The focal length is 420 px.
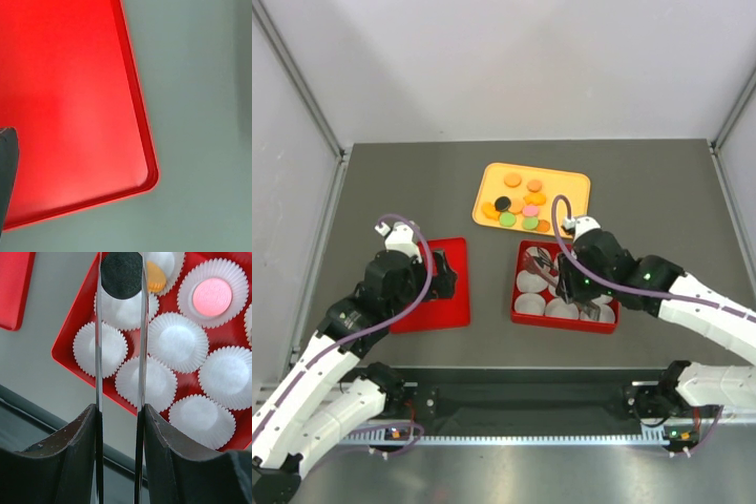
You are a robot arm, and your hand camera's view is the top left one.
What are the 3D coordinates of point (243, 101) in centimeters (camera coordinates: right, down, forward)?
(9.8, -2.1, 34.5)

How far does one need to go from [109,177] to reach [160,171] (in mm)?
41

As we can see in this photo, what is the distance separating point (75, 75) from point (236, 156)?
0.480ft

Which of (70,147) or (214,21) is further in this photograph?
(214,21)

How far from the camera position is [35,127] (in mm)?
308

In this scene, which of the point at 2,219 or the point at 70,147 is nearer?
the point at 2,219

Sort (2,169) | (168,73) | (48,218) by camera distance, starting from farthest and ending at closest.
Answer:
(168,73) > (48,218) > (2,169)

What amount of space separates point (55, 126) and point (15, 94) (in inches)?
1.45

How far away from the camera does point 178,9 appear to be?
332 millimetres

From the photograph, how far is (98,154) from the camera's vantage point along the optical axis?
31.8cm

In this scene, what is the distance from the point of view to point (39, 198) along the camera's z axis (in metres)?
0.309

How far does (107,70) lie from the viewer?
31.9 cm

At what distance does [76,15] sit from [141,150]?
0.378 feet

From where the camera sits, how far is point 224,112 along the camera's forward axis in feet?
1.119

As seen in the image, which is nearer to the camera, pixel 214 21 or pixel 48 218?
pixel 48 218

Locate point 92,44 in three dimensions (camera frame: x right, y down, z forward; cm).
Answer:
(-2.6, -6.3, 31.6)

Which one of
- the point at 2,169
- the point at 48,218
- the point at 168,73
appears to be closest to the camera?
the point at 2,169

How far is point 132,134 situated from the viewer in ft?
1.061

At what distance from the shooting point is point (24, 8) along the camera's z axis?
305mm

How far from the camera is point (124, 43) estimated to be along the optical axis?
31.9cm

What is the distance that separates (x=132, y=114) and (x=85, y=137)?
40 millimetres

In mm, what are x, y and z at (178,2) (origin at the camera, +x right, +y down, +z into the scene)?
(43, -101, 332)

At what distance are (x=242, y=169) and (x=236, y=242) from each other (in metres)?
0.058
